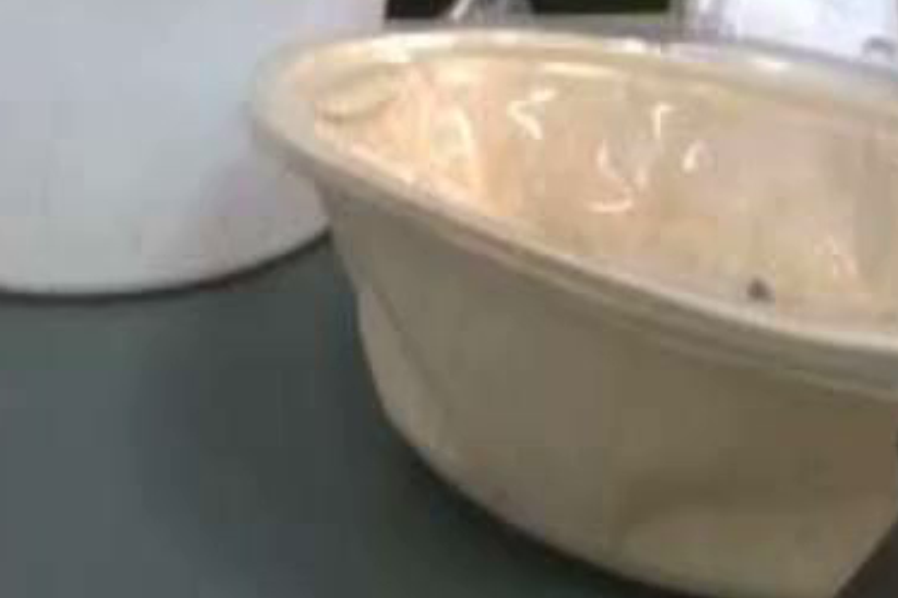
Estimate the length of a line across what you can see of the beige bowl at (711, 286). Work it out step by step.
Actual span ≈ 13.4 cm
Opposite edges: (660, 582), (753, 52)
Span in pixels = √((753 − 660)² + (582 − 52)²) = 538 px
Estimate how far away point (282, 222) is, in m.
0.400
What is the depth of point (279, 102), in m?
0.286
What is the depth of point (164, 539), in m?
0.279
